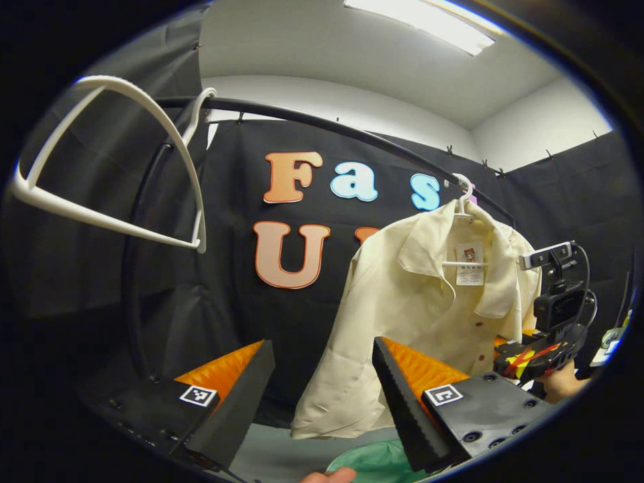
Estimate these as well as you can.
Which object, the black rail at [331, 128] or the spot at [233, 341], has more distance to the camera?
The more distant is the spot at [233, 341].
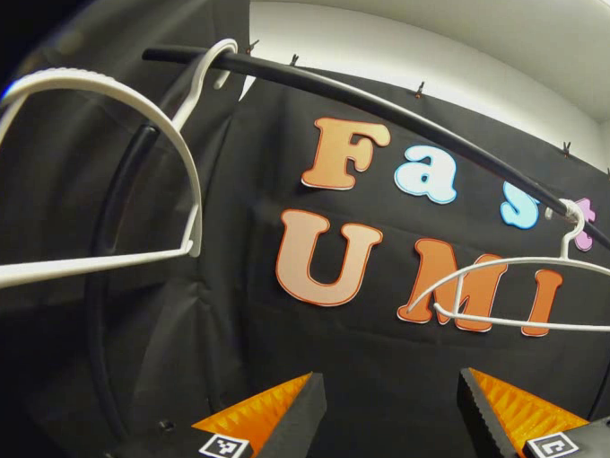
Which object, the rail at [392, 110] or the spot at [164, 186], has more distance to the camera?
The more distant is the spot at [164, 186].
